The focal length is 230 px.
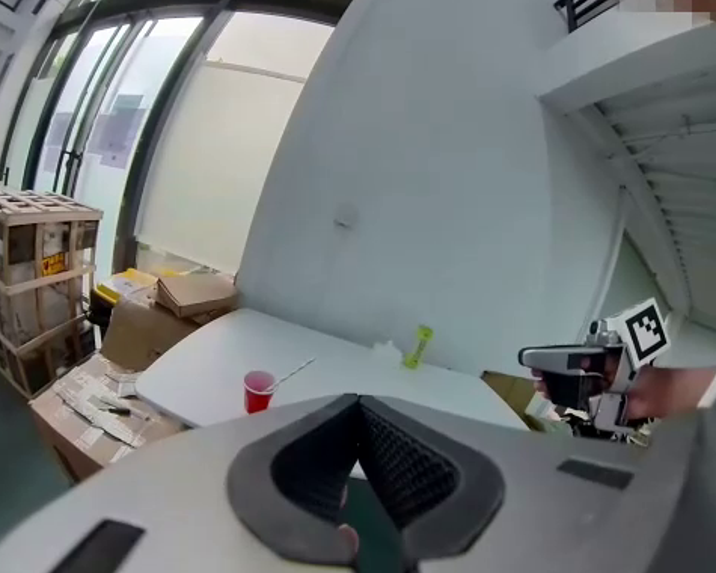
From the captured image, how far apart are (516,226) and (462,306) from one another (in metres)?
0.529

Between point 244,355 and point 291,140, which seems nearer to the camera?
point 244,355

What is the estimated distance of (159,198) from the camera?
107.1 cm

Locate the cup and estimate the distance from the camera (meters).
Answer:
[261,391], 0.408 meters

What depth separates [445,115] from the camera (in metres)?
0.891

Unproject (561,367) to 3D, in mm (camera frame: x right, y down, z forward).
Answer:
(248, 97, 214)

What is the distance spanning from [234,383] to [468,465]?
21.88 inches

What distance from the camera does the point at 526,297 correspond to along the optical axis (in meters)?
1.166

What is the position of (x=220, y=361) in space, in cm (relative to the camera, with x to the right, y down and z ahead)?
(-35.5, 19.3, 52.0)

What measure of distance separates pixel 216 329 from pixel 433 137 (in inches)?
45.99

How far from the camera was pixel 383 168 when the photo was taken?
3.000ft

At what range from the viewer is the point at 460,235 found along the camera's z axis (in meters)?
1.023

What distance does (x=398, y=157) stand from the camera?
91.1cm

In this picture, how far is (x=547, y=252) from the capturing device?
3.697 feet

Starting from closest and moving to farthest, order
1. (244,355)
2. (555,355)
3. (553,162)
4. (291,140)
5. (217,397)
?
(555,355), (217,397), (244,355), (291,140), (553,162)

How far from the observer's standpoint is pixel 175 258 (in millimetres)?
1184

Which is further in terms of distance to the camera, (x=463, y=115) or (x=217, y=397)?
(x=463, y=115)

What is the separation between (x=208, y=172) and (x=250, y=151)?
0.902 feet
